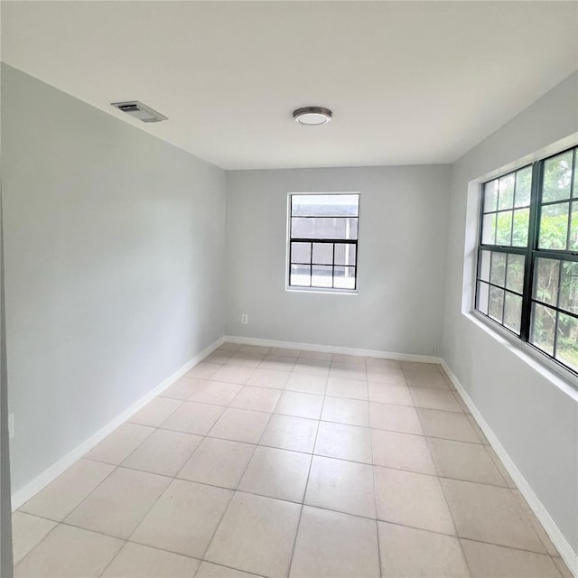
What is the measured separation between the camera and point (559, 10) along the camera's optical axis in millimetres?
1232

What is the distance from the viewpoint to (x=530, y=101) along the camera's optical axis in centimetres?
199

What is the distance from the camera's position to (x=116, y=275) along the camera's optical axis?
250cm

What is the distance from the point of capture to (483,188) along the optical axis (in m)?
3.08

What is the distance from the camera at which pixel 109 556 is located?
1.56 m

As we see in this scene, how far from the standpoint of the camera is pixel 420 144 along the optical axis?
2967 mm

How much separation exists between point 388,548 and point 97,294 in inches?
90.8

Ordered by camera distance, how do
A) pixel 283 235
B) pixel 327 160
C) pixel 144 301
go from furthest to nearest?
pixel 283 235, pixel 327 160, pixel 144 301

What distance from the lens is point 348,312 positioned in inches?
166

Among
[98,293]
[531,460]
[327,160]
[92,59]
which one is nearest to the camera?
[92,59]

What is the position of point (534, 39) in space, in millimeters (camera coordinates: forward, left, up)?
(1406, -1035, 1054)

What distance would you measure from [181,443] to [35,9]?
2467mm

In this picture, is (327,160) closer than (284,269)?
Yes

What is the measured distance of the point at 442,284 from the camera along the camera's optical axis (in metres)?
3.94

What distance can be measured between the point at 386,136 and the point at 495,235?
1246 mm

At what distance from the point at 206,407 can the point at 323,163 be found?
2.85 m

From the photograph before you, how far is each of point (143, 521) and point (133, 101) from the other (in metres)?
2.43

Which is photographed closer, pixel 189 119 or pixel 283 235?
pixel 189 119

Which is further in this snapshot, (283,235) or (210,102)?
(283,235)

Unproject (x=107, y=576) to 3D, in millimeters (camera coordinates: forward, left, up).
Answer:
(1462, 794, -1262)

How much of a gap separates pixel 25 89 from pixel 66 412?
1877 millimetres

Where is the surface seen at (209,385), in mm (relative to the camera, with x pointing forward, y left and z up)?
(3346, 793, -966)

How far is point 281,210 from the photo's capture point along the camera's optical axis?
4.27 m
